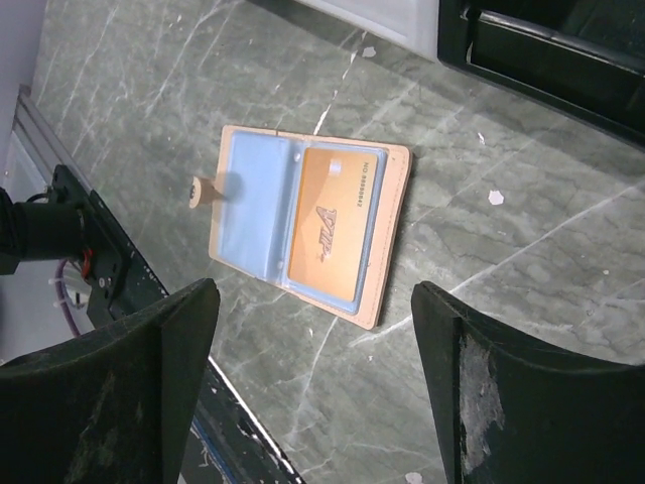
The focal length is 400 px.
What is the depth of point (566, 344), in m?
0.173
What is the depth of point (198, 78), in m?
0.326
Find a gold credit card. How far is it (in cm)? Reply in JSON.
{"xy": [337, 182], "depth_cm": 23.5}
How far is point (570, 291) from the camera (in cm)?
17.2
